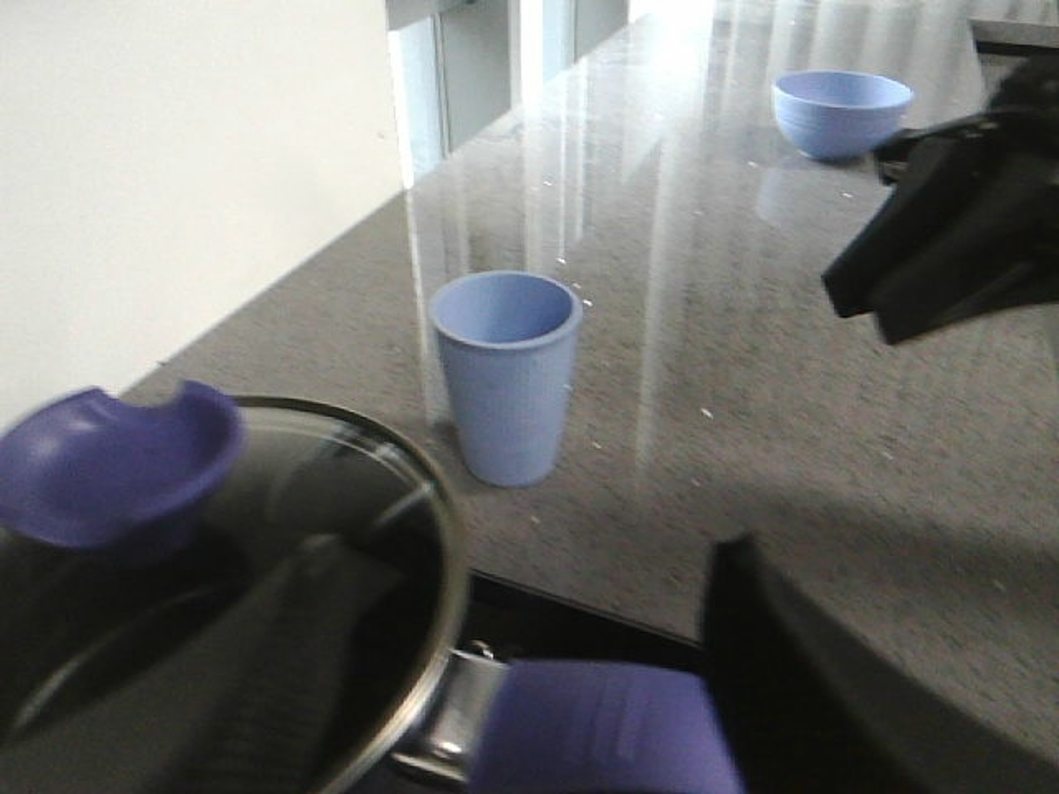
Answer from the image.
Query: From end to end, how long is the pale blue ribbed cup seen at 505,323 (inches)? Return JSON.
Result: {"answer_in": 5.0}
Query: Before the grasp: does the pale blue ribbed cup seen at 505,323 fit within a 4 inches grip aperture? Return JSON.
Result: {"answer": true}
